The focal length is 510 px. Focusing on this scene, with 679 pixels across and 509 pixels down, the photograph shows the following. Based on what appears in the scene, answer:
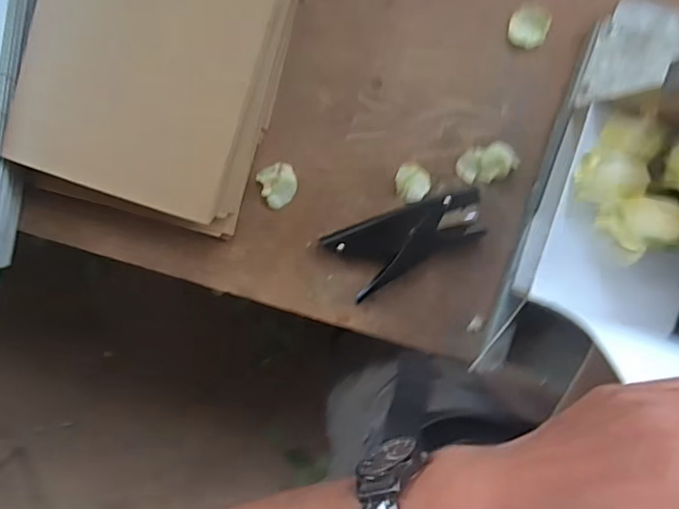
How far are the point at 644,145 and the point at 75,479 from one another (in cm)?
145.4

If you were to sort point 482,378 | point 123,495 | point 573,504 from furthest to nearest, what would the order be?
point 123,495 → point 482,378 → point 573,504

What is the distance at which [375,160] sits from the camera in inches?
20.24

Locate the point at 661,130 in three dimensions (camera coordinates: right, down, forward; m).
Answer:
(0.248, -0.097, 0.424)

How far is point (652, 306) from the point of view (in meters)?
0.450

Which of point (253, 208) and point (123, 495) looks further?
point (123, 495)

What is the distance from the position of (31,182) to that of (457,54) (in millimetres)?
447

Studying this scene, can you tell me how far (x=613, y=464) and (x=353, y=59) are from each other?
0.405m

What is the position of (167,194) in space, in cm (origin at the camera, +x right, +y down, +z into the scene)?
(-16.8, -5.9, 48.3)

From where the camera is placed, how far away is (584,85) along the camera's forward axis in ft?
1.591

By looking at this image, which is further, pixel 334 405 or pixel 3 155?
pixel 334 405

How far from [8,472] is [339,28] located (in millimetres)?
1348

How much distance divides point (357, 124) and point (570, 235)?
217mm

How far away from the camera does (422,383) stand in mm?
497

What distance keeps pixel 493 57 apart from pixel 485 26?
0.030 meters

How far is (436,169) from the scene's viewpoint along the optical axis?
0.517 metres

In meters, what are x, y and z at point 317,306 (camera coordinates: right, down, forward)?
(-0.024, 0.053, 0.523)

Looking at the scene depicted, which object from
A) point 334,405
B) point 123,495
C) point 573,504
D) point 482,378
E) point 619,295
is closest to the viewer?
point 573,504

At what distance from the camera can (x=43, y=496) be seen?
1261 mm

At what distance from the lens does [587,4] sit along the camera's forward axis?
1.647ft

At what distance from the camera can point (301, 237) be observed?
523 millimetres

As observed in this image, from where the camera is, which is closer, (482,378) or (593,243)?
(593,243)

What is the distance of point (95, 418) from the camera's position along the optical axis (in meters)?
1.335
